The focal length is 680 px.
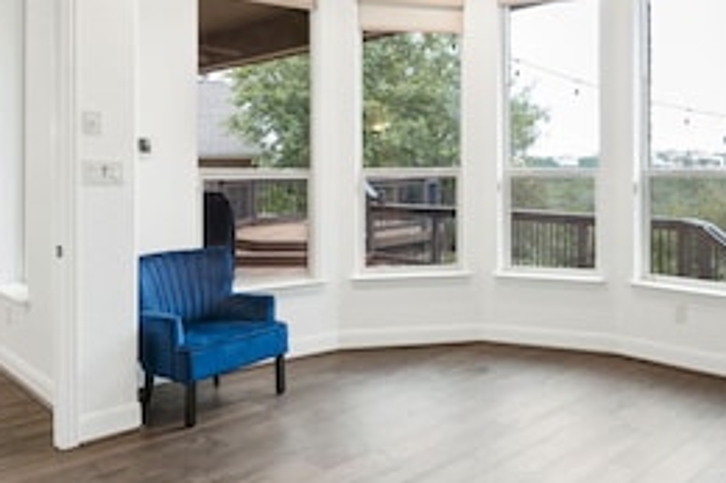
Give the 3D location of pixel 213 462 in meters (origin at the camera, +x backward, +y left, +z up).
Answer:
(-3.39, 0.57, -0.93)

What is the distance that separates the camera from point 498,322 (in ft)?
16.1

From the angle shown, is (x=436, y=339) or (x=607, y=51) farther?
(x=436, y=339)

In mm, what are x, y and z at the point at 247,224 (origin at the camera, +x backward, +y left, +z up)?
(-4875, 665, 141)

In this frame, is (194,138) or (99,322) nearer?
(99,322)

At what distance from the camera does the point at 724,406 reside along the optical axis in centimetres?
333

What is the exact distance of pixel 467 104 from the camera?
4.82 metres

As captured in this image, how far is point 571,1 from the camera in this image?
4434 millimetres

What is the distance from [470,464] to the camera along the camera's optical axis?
9.98 feet

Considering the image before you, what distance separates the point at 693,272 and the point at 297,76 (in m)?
2.94

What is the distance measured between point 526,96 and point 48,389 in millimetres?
3314

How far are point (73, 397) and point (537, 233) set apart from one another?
2.82 meters

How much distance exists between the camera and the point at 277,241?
16.3ft

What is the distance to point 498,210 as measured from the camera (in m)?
4.84

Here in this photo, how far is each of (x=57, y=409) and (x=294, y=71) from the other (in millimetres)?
2335

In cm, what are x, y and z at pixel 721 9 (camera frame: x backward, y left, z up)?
(-366, -219, 143)

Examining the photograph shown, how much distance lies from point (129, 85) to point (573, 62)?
8.80 feet

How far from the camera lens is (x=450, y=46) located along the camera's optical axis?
4.85 metres

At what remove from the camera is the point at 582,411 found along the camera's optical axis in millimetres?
3487

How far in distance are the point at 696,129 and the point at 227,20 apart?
3089 mm

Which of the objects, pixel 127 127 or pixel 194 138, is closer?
pixel 127 127
